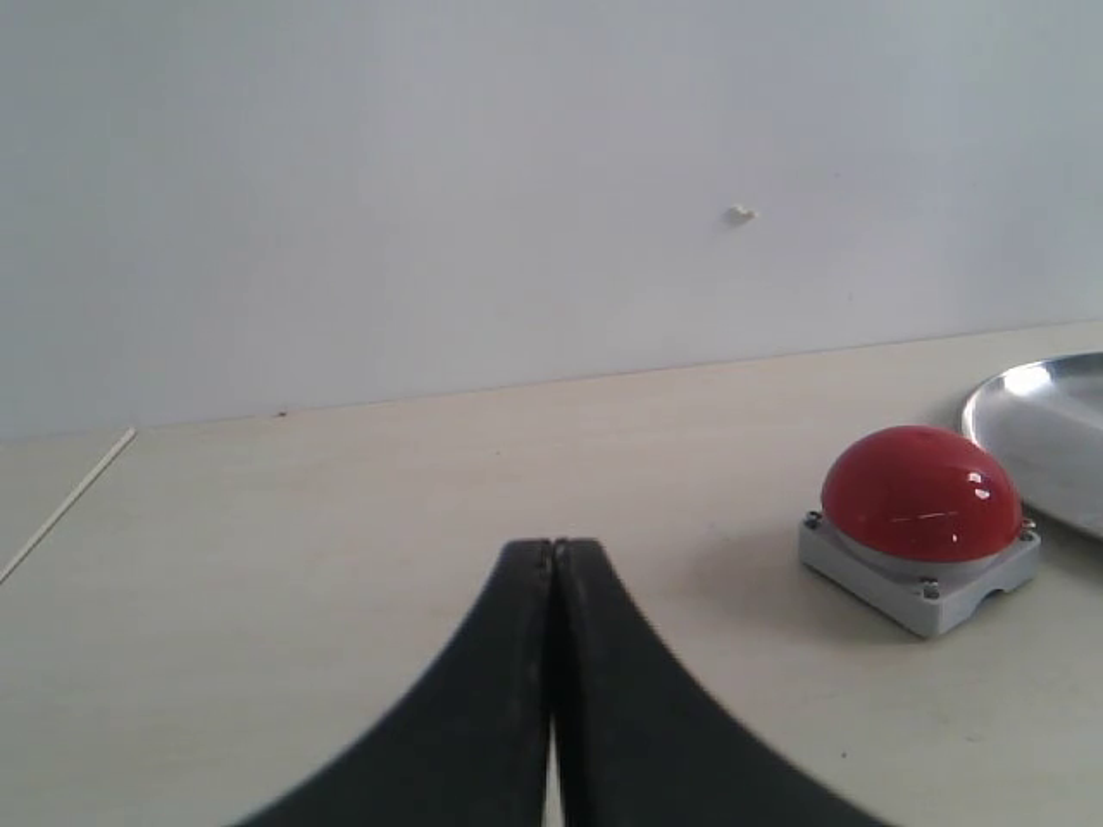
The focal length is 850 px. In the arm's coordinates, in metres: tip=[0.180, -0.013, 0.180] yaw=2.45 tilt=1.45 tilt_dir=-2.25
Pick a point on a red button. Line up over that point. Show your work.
Red button: at (917, 500)
Going straight down, the gripper lands: below the image
Offset right in the image ≈ 0.152 m
Offset up in the image ≈ 0.237 m
Image right, in the arm's axes = (cos(yaw), sin(yaw)) = (cos(2.45), sin(2.45)) = (-0.770, 0.638)
Image up, in the arm's axes = (-sin(yaw), cos(yaw)) = (-0.638, -0.770)
Move = offset right × image right + offset up × image up = 0.152 × (-0.770, 0.638) + 0.237 × (-0.638, -0.770) = (-0.268, -0.086) m
Target = tip + move = (0.180, -0.013) + (-0.268, -0.086) = (-0.088, -0.099) m
Length of the move = √((-0.268)² + (-0.086)²) = 0.281 m
Lined up before moving (within 0.02 m)? 0.281 ≥ 0.02, so no
